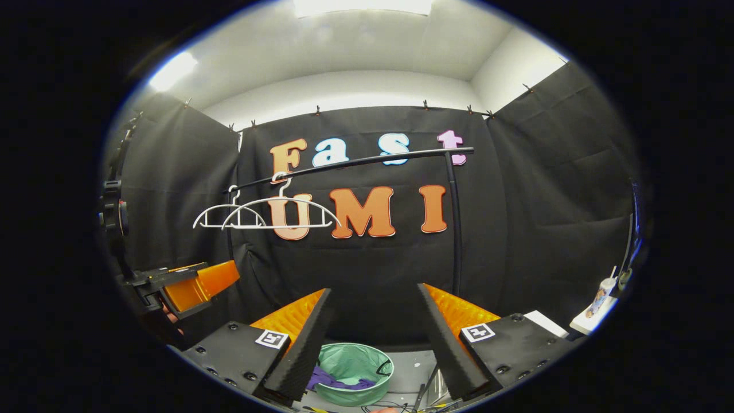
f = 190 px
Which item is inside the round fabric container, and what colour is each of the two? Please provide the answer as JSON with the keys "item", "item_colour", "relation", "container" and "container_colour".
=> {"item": "cloth", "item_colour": "purple", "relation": "in", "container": "basket", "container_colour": "green"}
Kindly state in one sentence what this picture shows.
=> The picture shows a gripper's view of a black-curtained workspace containing a clothes rail with white hangers, a green basket and colourful letters on the back curtain.
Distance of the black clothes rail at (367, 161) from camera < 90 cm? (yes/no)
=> Yes.
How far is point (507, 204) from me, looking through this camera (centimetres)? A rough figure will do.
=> Point (507, 204) sits about 101 cm away.
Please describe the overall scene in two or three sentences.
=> A fisheye view shows an area enclosed by black curtains, with large decorative letters reading "Fast UMI" on the back curtain. Two white hangers hang from a black rail in front of the letters, and a green basket holding purple cloth sits below. The orange and black fingers of a gripper extend into the foreground, and another orange-tipped device is visible at the left.
